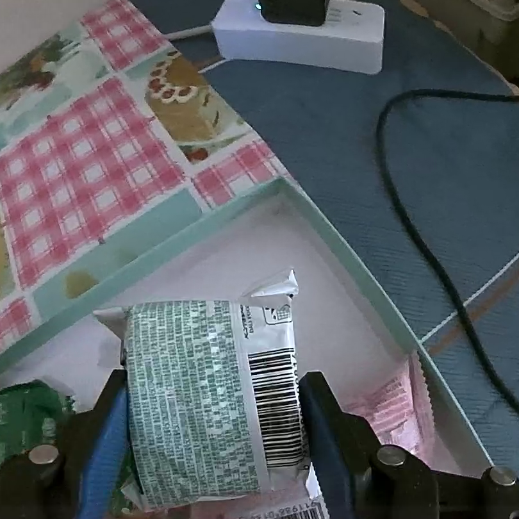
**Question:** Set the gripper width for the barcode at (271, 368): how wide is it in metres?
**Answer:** 0.011

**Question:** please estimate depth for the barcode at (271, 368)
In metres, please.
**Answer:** 0.103

